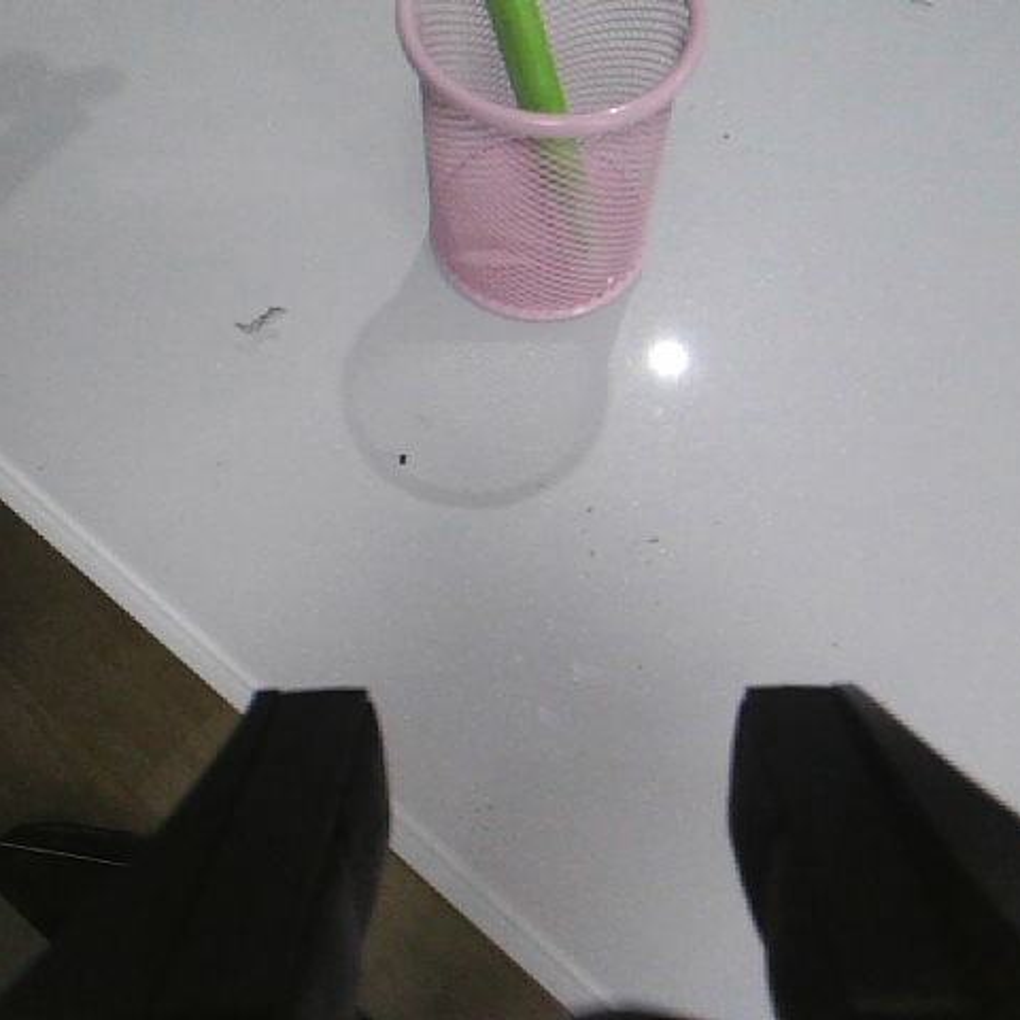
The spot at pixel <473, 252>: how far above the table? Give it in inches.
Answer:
1.1 inches
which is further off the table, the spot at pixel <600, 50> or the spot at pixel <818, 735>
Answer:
the spot at pixel <818, 735>
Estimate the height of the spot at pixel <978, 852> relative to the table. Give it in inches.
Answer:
9.2 inches
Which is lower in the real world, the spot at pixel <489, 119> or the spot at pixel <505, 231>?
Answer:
the spot at pixel <505, 231>
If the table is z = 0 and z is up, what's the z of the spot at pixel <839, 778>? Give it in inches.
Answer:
8.7 inches
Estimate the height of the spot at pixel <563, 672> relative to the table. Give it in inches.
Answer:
0.0 inches
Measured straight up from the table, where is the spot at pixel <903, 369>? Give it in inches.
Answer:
0.0 inches
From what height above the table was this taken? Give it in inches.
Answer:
12.5 inches
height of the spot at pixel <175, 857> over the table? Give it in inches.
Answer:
8.9 inches
